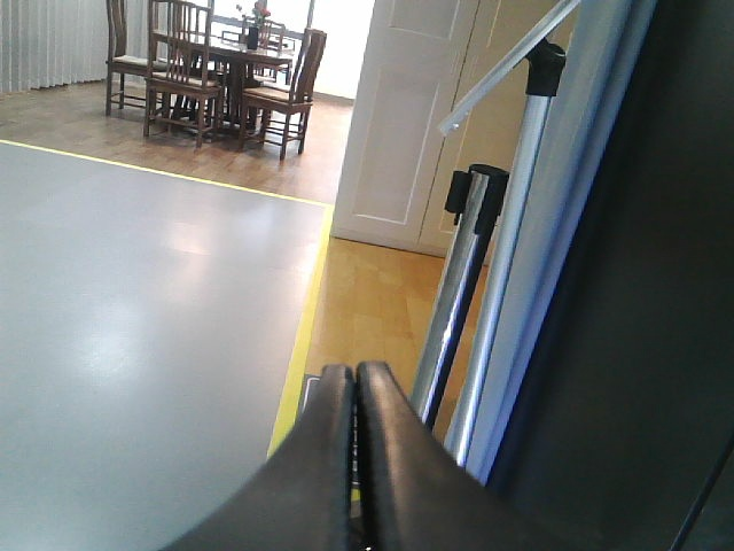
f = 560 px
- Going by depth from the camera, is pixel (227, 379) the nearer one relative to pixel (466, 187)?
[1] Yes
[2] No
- [2] No
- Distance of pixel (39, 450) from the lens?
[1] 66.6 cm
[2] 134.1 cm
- [2] 134.1 cm
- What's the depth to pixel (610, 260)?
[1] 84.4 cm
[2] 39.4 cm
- [1] 84.4 cm
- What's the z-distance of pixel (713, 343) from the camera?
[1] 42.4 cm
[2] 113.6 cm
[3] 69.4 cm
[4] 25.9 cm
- [3] 69.4 cm
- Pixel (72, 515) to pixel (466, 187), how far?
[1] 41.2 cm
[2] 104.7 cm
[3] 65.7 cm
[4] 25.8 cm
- [2] 104.7 cm
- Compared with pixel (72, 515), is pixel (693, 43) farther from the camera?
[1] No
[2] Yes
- [1] No
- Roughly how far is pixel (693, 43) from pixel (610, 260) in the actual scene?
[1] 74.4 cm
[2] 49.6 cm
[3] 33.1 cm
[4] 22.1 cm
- [3] 33.1 cm
